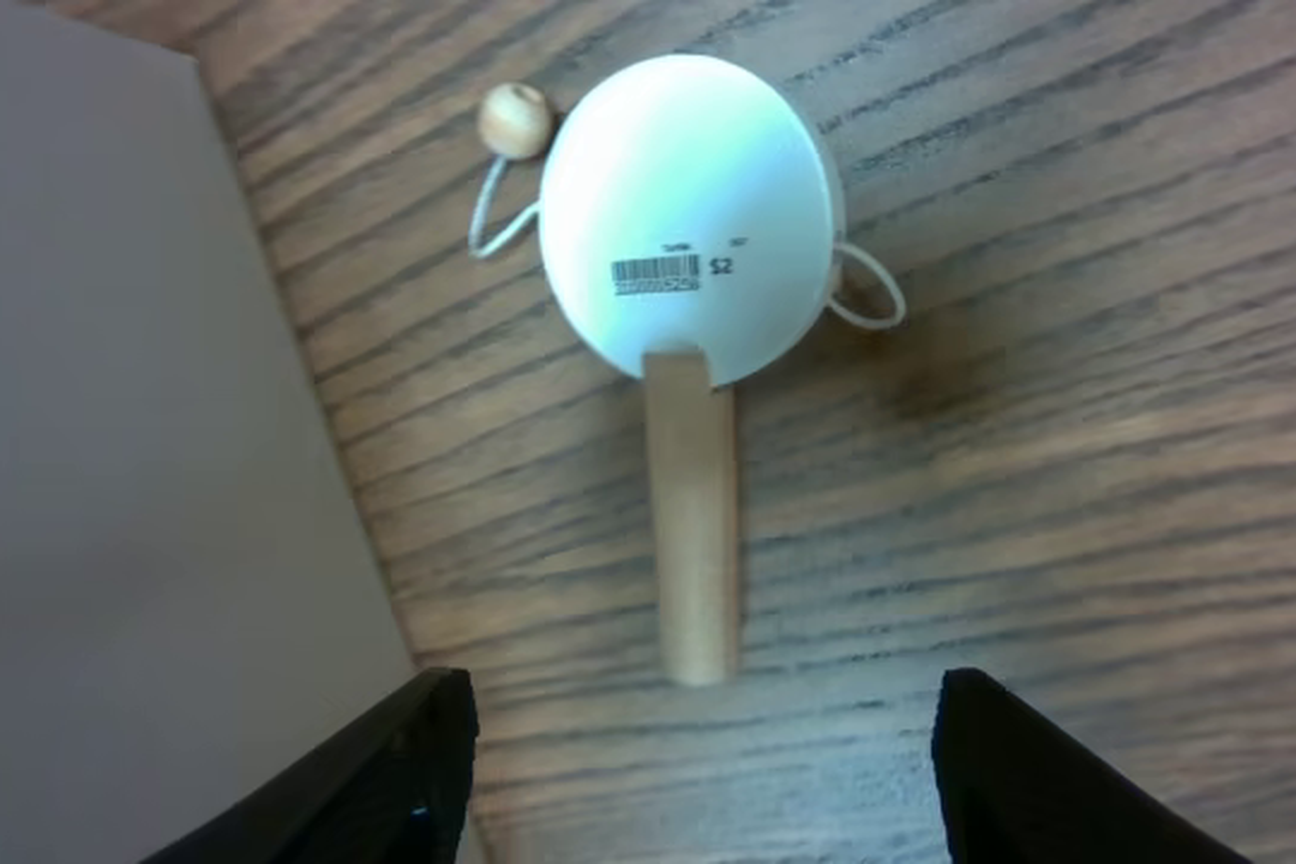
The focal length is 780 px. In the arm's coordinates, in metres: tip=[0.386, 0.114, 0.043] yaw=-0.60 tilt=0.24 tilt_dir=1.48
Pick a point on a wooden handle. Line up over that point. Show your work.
Wooden handle: pixel (690, 409)
Where the gripper would land: (719, 582)
Error right in the image: about -0.005 m
Error up in the image: about 0.030 m
Image right, in the arm's axes = (cos(yaw), sin(yaw)) = (cos(-0.60), sin(-0.60)) = (0.825, -0.565)
Image up, in the arm's axes = (-sin(yaw), cos(yaw)) = (0.565, 0.825)
Move = error right * image right + error up * image up = -0.005 * (0.825, -0.565) + 0.030 * (0.565, 0.825) = (0.013, 0.028) m
New position = tip + move = (0.386, 0.114) + (0.013, 0.028) = (0.399, 0.142) m
Distance to move = sqrt(0.013^2 + 0.028^2) = 0.031 m
Lined up before the move (within 0.02 m)? 0.031 >= 0.02, so no
